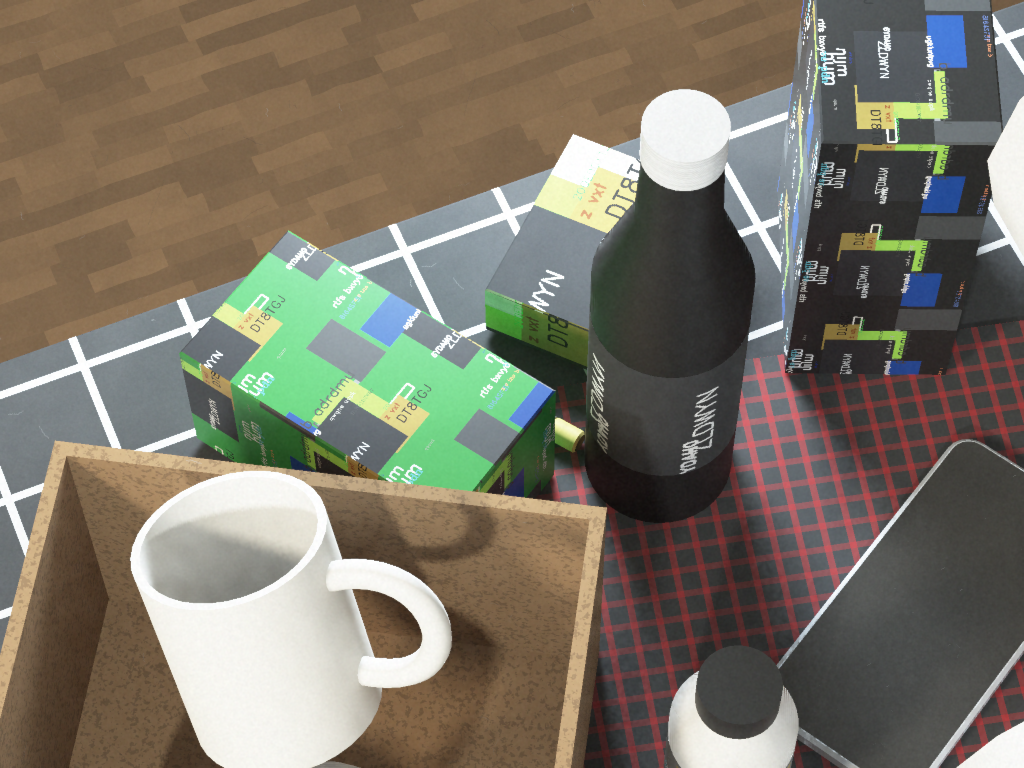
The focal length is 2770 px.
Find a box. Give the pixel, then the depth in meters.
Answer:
(885,181), 1.026 meters

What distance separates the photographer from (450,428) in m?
1.06

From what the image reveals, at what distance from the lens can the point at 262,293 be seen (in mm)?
1088

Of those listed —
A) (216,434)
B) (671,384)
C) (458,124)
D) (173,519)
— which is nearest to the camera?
(173,519)

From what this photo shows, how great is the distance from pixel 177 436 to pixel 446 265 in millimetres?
138

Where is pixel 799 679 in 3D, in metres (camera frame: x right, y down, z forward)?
(0.111, 0.114, 1.069)

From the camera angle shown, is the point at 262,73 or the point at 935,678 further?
the point at 262,73

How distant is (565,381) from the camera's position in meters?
1.15

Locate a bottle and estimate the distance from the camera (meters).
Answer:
(732, 715), 0.958 meters

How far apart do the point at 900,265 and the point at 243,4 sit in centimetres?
142.1

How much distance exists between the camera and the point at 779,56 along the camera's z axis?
238.2cm

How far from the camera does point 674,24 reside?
2.40 meters

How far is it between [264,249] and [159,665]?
122.7cm

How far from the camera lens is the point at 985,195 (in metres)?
1.03

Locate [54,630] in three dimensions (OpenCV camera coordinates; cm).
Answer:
(-16.6, 9.0, 100.7)

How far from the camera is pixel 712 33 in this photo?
2.39 m

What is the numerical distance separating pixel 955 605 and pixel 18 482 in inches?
14.96

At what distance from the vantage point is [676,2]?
2.41m

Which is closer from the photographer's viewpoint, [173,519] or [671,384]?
[173,519]
